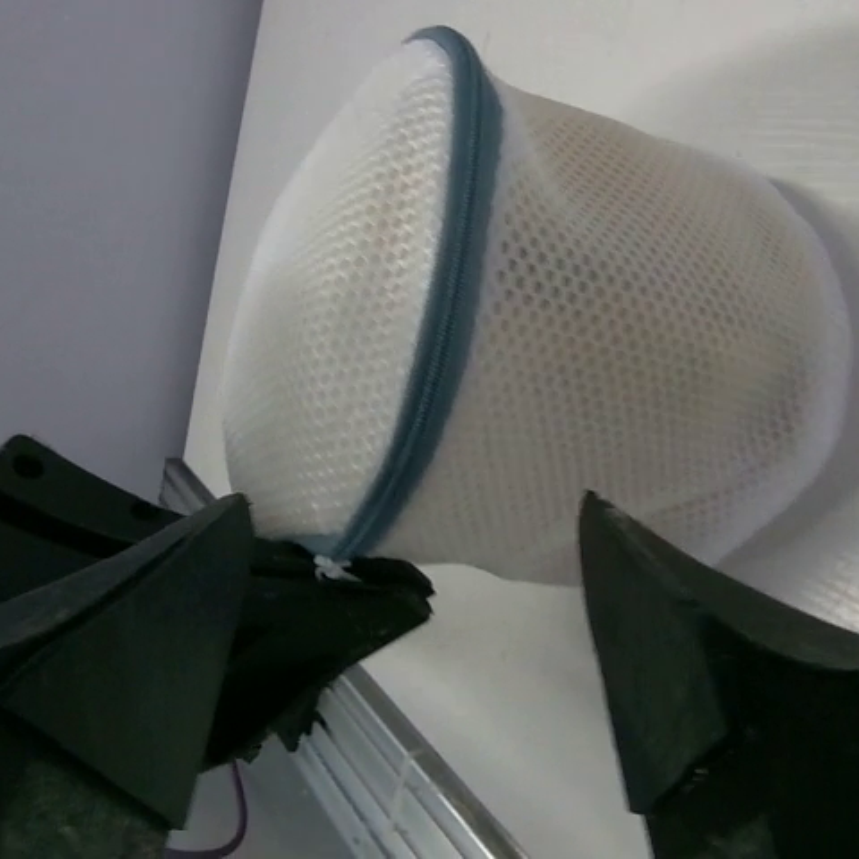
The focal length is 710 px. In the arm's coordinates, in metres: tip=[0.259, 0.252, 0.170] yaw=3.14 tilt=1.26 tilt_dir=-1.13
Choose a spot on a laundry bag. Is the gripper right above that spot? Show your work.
Laundry bag: pixel (519, 303)
Spot straight below the gripper: (558, 516)
Error right in the picture ≈ 0.015 m (as if seen from straight overhead; perspective puts the point's pixel left of the landing spot)
Error up in the picture ≈ 0.046 m
Picture right, in the arm's axes = (cos(yaw), sin(yaw)) = (cos(3.14), sin(3.14)) = (-1.000, 0.002)
Picture up, in the arm's axes = (-sin(yaw), cos(yaw)) = (-0.002, -1.000)
Move = error right * picture right + error up * picture up = 0.015 * (-1.000, 0.002) + 0.046 * (-0.002, -1.000) = (-0.015, -0.046) m
New position = tip + move = (0.259, 0.252) + (-0.015, -0.046) = (0.244, 0.206) m
Distance to move = sqrt((-0.015)^2 + (-0.046)^2) = 0.048 m
Lined up (within 0.02 m)? 0.048 >= 0.02, so no
